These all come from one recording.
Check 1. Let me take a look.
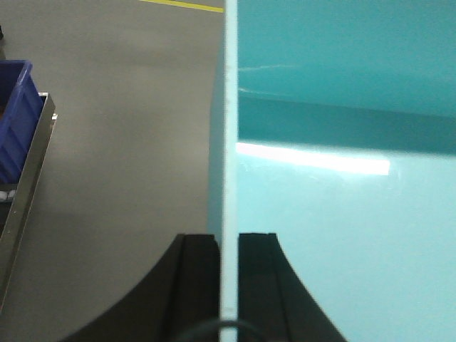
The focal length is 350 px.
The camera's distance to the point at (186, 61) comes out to 198.6 centimetres.
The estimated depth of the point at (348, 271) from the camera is 21.0 centimetres.
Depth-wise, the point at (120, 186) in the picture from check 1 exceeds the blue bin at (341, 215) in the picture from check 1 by 120.8 centimetres.
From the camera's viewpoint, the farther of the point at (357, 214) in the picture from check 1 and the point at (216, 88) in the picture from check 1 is the point at (357, 214) in the picture from check 1.
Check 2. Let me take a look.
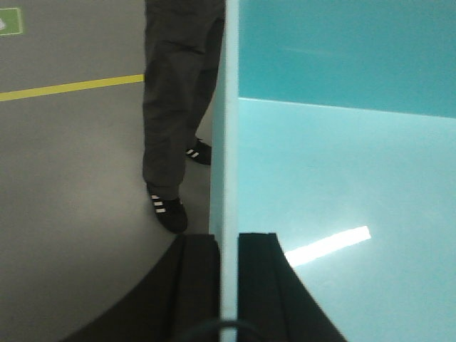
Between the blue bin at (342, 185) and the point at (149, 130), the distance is 92.7 centimetres.
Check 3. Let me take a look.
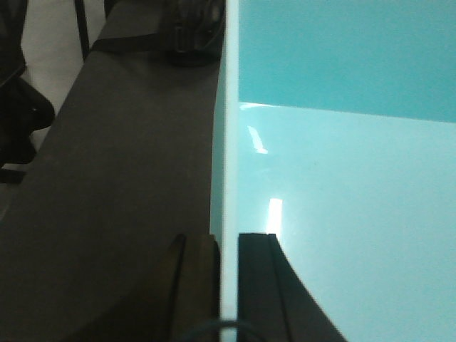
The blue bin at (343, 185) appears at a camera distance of 21.7 centimetres.
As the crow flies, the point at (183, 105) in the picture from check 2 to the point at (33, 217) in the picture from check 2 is 73.2 centimetres.
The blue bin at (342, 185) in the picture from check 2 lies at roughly 22.6 centimetres from the camera.
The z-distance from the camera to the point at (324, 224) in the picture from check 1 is 21.5 centimetres.
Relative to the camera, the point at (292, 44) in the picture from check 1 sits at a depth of 24.1 centimetres.
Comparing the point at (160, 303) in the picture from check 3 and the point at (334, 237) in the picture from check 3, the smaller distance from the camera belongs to the point at (160, 303) in the picture from check 3.
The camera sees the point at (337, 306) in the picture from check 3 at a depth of 19.6 centimetres.
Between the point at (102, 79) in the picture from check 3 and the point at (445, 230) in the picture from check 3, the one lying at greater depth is the point at (102, 79) in the picture from check 3.
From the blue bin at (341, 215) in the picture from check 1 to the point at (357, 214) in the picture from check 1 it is 1.0 centimetres.
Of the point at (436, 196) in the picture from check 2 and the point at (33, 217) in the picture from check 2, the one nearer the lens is the point at (436, 196) in the picture from check 2.
